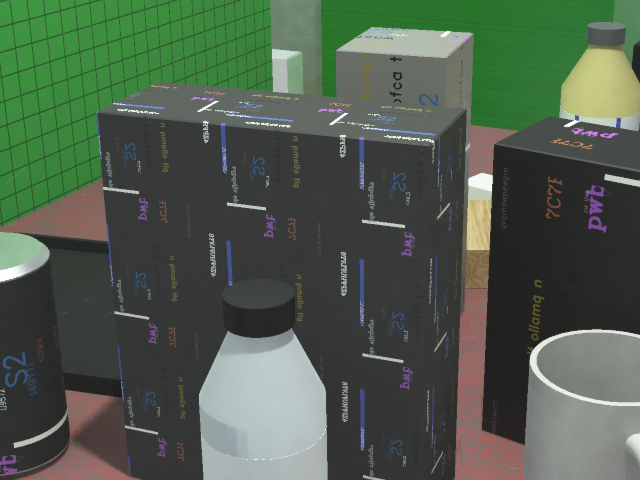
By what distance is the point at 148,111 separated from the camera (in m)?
0.551

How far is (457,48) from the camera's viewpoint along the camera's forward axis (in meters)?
0.707

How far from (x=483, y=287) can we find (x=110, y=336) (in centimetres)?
27.4

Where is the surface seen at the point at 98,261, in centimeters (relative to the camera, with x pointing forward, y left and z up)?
(90.5, 17.4, -1.7)

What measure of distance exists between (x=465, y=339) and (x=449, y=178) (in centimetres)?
26.4

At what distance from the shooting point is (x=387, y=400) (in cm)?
55.0

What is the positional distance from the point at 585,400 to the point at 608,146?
153 mm

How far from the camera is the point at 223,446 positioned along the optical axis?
479 mm

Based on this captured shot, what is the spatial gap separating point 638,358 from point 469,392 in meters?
0.166

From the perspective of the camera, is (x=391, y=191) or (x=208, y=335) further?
(x=208, y=335)

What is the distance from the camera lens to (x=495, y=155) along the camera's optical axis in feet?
1.988

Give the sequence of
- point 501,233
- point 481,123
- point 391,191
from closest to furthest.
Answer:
point 391,191 → point 501,233 → point 481,123

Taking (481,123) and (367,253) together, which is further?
(481,123)

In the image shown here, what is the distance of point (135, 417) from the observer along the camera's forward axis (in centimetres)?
61.4

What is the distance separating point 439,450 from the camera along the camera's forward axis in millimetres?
583

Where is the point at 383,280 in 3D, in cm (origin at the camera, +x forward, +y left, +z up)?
(52.8, -2.9, -1.9)

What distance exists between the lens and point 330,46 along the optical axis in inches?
117.85
